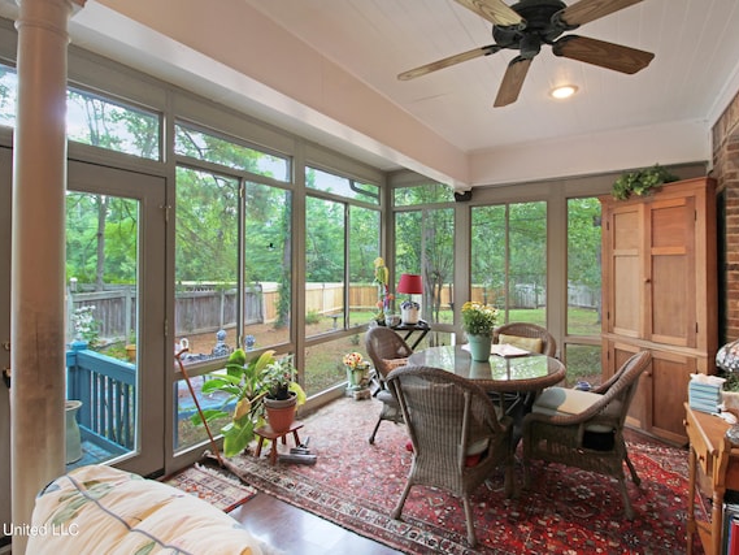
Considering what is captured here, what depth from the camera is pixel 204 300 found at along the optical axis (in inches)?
121

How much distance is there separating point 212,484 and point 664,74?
13.6 feet

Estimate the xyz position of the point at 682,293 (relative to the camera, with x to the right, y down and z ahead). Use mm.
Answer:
(2566, 128, 3129)

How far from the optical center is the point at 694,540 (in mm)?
2044

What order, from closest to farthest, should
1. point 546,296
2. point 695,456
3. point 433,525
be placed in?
point 695,456 < point 433,525 < point 546,296

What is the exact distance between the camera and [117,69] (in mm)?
2445

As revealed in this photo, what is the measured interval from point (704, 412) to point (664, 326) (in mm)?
1766

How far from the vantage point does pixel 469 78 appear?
269cm

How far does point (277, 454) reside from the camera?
9.72ft

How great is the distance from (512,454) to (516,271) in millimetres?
2420

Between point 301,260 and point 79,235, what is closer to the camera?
point 79,235

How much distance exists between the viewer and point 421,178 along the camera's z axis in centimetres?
499

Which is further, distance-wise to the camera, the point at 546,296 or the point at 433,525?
the point at 546,296

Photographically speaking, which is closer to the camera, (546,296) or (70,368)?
(70,368)

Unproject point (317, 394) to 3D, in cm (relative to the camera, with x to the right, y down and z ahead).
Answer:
(-54, 123, 415)

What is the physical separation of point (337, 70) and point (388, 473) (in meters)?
2.75

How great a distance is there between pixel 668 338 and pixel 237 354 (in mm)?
3530

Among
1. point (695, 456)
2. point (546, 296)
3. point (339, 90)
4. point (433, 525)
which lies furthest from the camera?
point (546, 296)

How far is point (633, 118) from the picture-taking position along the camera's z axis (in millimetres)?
3434

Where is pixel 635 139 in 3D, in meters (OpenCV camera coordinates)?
(2.53, -1.30, 3.63)

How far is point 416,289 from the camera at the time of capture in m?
4.21

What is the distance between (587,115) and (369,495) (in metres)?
3.51

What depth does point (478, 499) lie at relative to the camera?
8.00 feet
